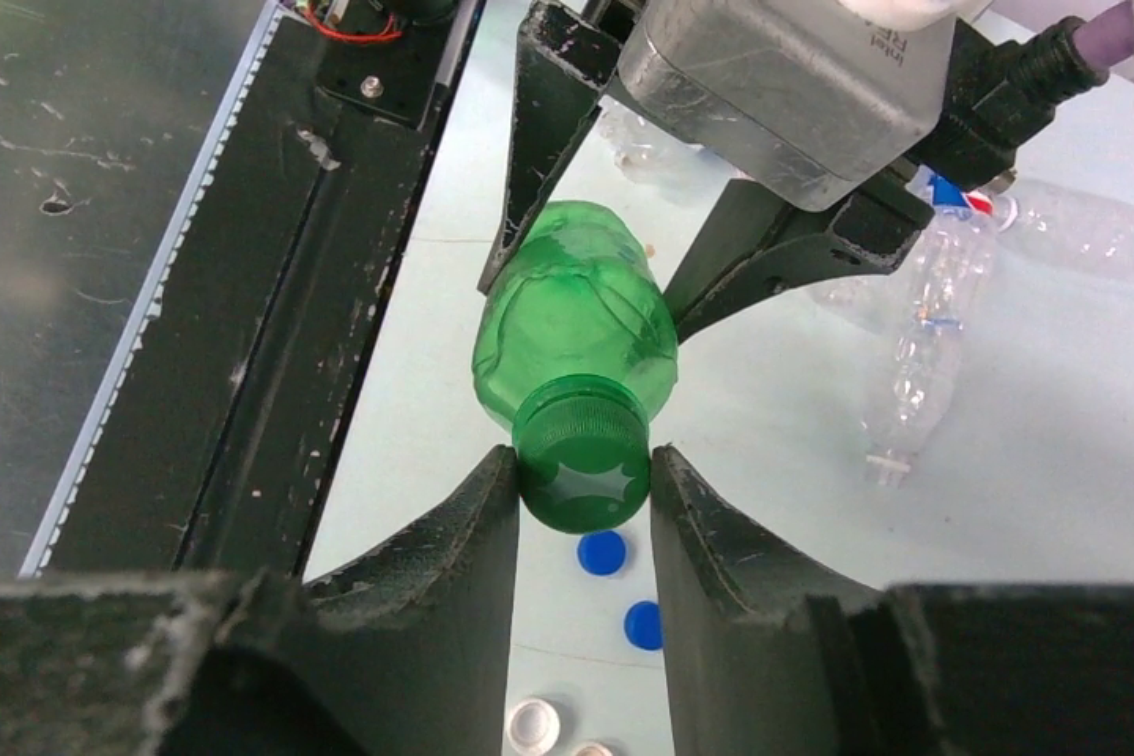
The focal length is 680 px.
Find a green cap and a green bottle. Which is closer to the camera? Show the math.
Green cap: at (578, 432), depth ≈ 13.9 cm
Green bottle: at (578, 342), depth ≈ 17.8 cm
Compare the depths: 13.9 < 17.8
Closer to the camera: green cap
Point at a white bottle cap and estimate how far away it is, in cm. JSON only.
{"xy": [533, 717], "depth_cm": 40.8}
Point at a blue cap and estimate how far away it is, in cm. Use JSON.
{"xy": [602, 550], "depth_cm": 44.0}
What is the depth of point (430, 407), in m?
0.433
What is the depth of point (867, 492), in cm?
51.8
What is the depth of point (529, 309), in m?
0.185
